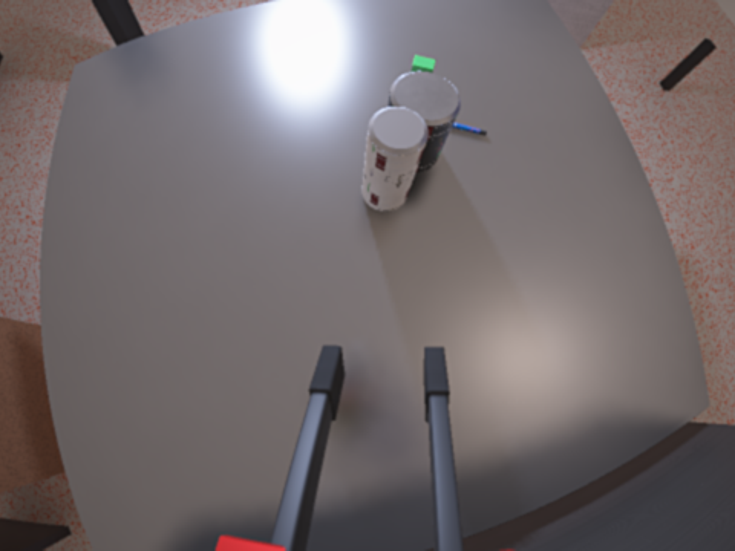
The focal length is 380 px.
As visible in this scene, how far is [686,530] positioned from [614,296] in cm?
31.4

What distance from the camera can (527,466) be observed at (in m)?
0.374

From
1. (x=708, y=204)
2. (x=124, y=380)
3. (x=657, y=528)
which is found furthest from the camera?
(x=708, y=204)

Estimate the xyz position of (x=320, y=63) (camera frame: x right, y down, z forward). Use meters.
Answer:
(-0.074, -0.303, 0.483)

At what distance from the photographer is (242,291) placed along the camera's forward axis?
1.333 feet

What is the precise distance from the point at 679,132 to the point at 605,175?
70.68 inches

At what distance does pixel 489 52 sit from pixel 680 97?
2.112 metres

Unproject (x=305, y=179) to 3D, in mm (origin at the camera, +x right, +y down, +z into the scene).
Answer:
(-75, -114, 440)

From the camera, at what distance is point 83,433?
355mm

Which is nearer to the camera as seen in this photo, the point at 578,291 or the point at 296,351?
the point at 296,351

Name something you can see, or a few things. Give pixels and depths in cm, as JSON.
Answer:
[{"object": "pencil", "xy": [469, 129], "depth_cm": 46.1}, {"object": "block", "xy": [423, 65], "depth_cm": 45.4}, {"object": "can", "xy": [431, 106], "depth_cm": 34.5}]

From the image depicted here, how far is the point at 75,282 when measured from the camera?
1.302 feet

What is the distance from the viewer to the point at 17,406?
73.4 centimetres

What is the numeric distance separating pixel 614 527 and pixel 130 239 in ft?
2.203

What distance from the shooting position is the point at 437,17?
0.521 meters

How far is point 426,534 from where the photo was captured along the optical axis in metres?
0.352

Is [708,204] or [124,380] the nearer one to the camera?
[124,380]

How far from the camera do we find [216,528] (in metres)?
0.343
